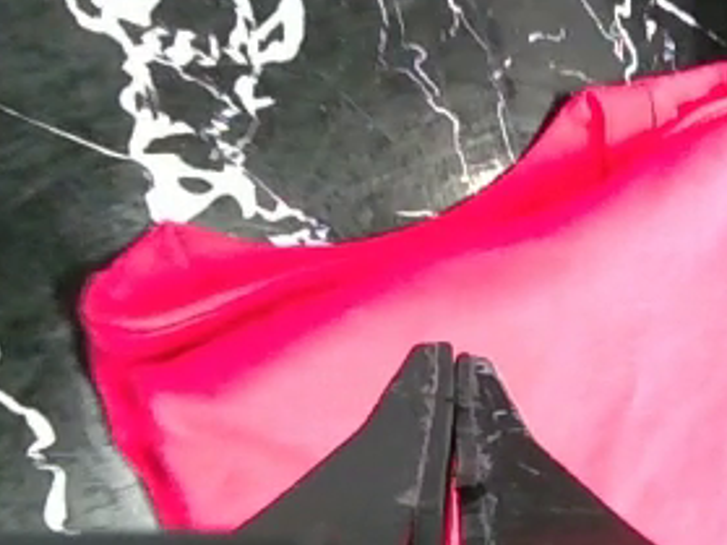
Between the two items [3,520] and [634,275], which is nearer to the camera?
[3,520]

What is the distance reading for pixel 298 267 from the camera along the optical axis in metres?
0.269

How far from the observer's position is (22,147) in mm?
256

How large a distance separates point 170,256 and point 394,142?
0.072m

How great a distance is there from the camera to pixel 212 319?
0.842 ft

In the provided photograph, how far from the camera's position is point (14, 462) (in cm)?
25.9

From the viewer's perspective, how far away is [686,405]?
306 millimetres

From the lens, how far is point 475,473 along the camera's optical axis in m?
0.098

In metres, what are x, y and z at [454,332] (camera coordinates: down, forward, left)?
(0.016, 0.271, -0.025)

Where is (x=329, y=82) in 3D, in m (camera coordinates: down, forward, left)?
(-0.053, 0.285, 0.009)

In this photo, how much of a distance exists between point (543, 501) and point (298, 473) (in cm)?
17.3

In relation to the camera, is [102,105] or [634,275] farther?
[634,275]

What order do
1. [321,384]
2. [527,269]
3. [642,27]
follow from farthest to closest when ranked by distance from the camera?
[642,27] > [527,269] > [321,384]

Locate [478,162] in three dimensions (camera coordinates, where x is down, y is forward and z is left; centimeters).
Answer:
(-3.3, 30.3, -3.5)

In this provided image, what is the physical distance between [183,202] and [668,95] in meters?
0.156

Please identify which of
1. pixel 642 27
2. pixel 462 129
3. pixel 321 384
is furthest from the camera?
pixel 642 27

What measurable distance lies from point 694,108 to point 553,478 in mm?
250

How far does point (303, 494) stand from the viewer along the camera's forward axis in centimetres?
9.4

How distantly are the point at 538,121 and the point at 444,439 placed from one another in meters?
0.217

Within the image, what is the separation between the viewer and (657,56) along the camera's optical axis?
326 mm

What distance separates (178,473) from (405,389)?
13.6cm

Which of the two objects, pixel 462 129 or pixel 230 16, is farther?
pixel 462 129

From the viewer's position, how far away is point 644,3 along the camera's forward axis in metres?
0.323
